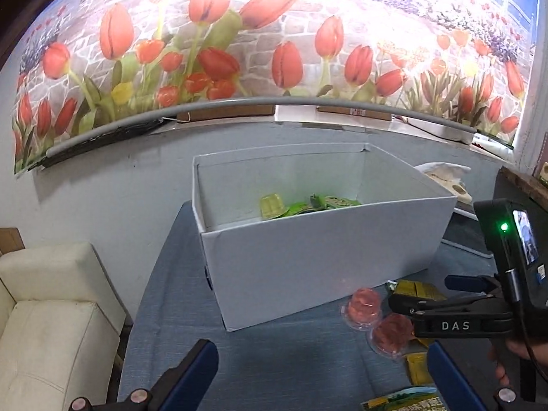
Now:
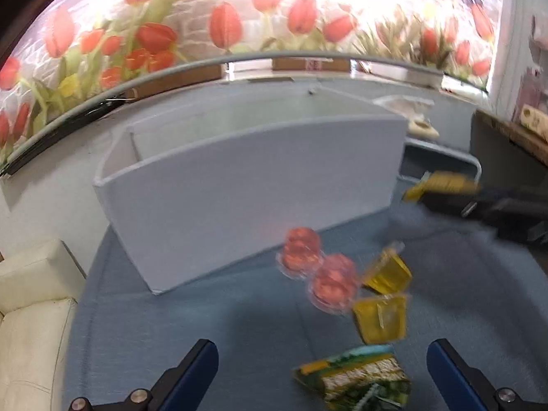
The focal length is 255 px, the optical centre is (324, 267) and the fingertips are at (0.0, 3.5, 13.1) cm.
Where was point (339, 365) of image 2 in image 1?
[398, 401]
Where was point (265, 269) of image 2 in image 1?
[331, 319]
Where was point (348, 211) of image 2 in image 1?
[397, 271]
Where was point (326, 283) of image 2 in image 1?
[383, 335]
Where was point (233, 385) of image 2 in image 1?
out of view
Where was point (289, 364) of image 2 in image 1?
[356, 400]
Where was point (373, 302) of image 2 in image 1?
[422, 352]
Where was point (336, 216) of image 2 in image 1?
[388, 275]
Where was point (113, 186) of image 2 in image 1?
[218, 239]
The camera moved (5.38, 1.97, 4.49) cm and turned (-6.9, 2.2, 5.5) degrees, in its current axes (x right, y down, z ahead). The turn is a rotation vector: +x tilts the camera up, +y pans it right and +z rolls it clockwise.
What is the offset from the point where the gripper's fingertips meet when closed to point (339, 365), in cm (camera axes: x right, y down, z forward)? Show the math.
In image 1: (398, 401)
Lens distortion: too large to triangulate
Depth ≈ 15.1 cm
Right of the camera ≈ 0.9 cm
Down from the camera ≈ 6.1 cm
Offset = (right, down, depth) - fingertips = (0.9, 6.1, 15.1) - (0.0, 3.5, 13.1) = (0.9, 2.6, 2.0) cm
If I closed now, would that point be between the fingertips? no
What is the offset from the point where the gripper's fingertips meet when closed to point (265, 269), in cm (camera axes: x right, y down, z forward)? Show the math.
In image 1: (331, 319)
Lens distortion: small
Without the rotation = (331, 319) rotated by (6.9, -2.2, -5.5) degrees = (325, 287)
Shift in x = 325 - 265 = 60 px
Pixels from centre = 325 - 324 = 1 px
Depth = (focal length * move right - pixels from centre * move ahead) / shift = (255 * 5.38 - 1 * 4.49) / 60 = (1371.9 - 4.49) / 60 = 1367.41 / 60 = 22.8 cm
Right of the camera = (x - centre x) * depth / focal length = (265 - 324) * 22.8 / 255 = -5.3 cm
Down from the camera = (y - centre y) * depth / focal length = (269 - 267) * 22.8 / 255 = 0.2 cm
Offset = (right, down, depth) - fingertips = (-5.3, 0.2, 22.8) - (0.0, 3.5, 13.1) = (-5.3, -3.3, 9.7) cm
If I closed now, would that point be between the fingertips? no
